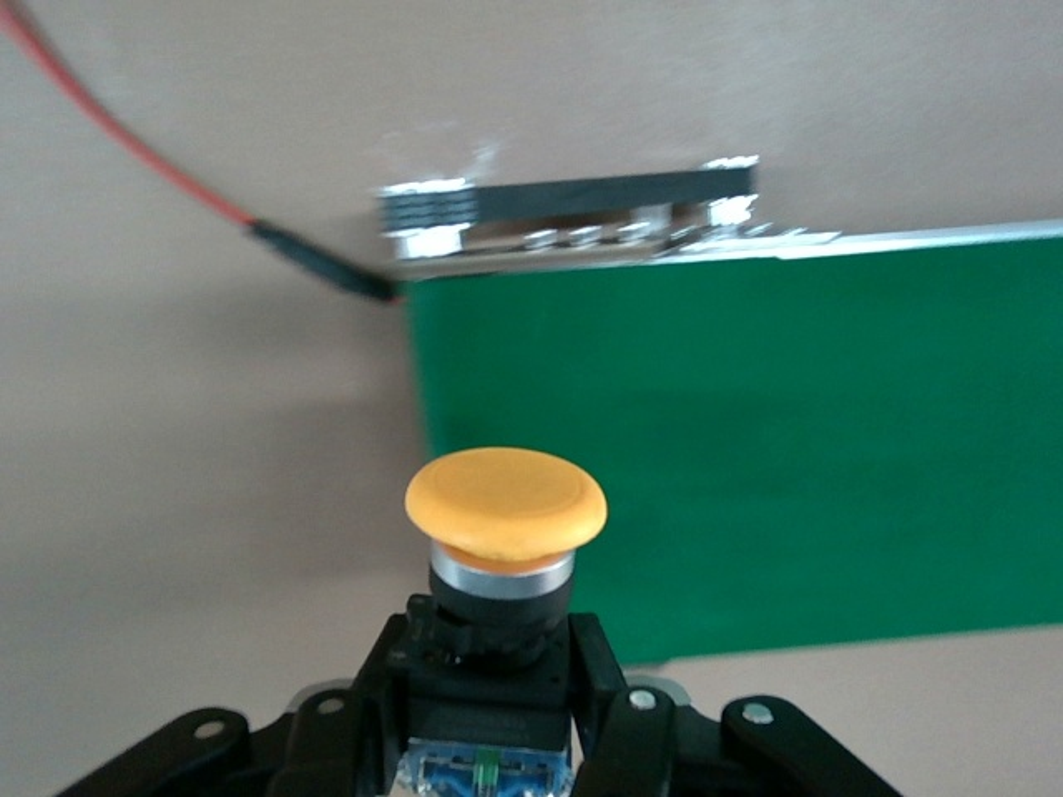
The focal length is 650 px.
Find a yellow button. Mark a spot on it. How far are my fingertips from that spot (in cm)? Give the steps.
Where the fingertips would meet: at (496, 649), depth: about 16.4 cm
Yellow button: at (500, 505), depth: about 11.9 cm
Forward = object depth - fingertip depth = 11.9 - 16.4 = -4.5 cm
Right of the fingertips: about 0.4 cm
Down from the fingertips: about -4.4 cm
Distance = sqrt(forward^2 + right^2 + down^2) = sqrt((-4.5)^2 + 0.4^2 + (-4.4)^2) = 6.3 cm
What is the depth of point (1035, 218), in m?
0.261
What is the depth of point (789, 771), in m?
0.094
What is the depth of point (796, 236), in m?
0.259
